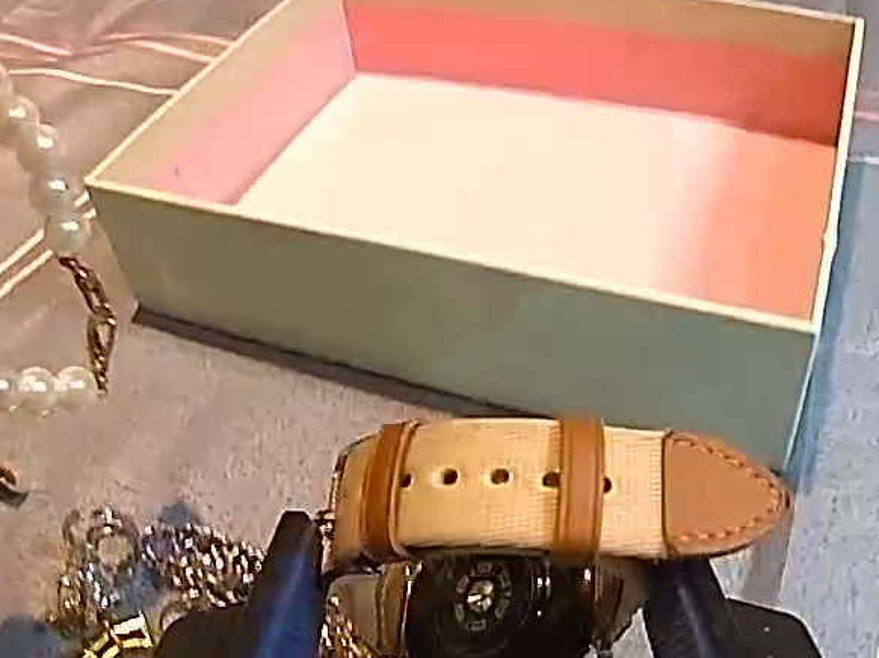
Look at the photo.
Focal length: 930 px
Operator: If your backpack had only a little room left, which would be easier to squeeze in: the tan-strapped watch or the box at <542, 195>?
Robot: The tan-strapped watch
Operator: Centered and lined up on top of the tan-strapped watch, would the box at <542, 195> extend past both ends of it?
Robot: Yes
